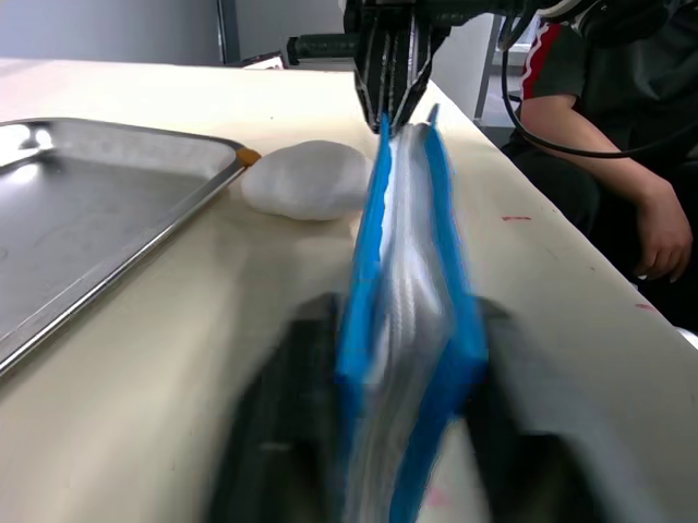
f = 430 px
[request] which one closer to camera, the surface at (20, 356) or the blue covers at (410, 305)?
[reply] The blue covers at (410, 305) is closer to the camera.
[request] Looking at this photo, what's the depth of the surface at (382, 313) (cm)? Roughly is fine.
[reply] The surface at (382, 313) sits about 8 centimeters away.
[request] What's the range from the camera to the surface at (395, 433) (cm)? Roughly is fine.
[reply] The camera is 7 centimeters from the surface at (395, 433).
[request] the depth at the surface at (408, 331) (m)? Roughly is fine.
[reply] 0.07 meters, roughly.
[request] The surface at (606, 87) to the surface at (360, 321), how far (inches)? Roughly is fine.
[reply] ~35 inches
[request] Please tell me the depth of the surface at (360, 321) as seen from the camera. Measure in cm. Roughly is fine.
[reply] Its depth is about 8 centimeters.
